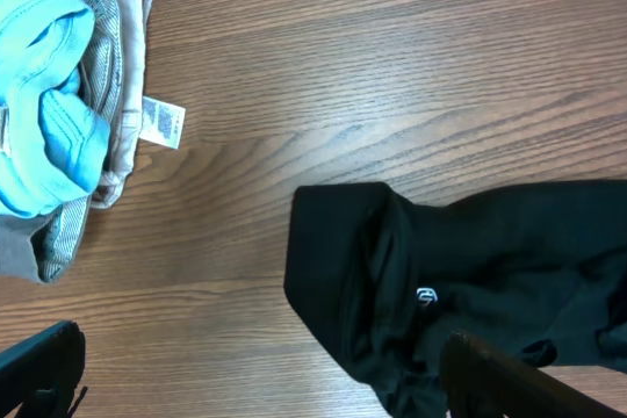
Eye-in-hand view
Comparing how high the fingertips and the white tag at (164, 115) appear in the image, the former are lower.
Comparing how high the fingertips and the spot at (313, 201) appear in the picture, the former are lower.
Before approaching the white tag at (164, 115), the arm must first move 8.7 cm left and 0.1 cm up.
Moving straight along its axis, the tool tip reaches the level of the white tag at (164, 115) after 26.0 cm.
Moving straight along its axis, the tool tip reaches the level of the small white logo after 14.4 cm.
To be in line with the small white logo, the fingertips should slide 11.7 cm right.
